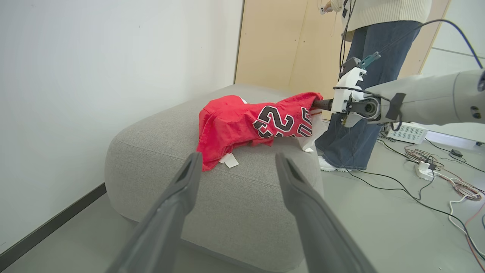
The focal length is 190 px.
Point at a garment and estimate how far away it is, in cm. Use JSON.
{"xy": [238, 124], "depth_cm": 39.5}
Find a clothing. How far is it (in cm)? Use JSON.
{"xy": [374, 11], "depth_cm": 76.8}
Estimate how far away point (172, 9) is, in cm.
82.1
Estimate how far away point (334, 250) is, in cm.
5.9
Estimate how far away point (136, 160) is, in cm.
42.6
